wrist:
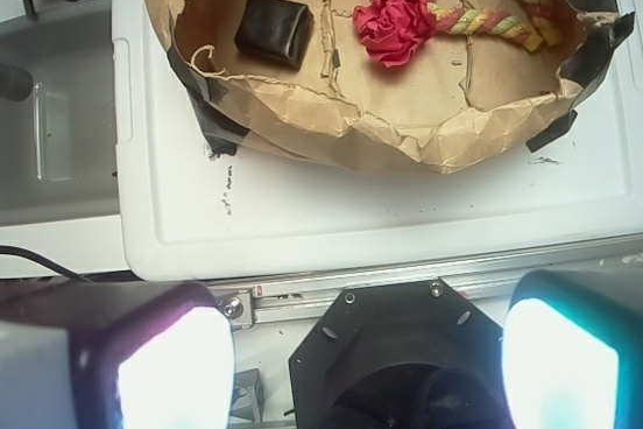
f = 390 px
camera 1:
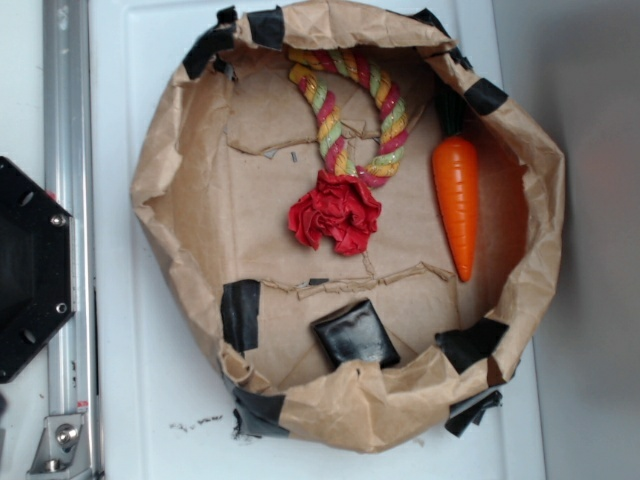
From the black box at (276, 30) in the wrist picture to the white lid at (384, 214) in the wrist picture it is 15.1 cm.
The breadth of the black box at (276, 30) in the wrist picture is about 5.0 cm.
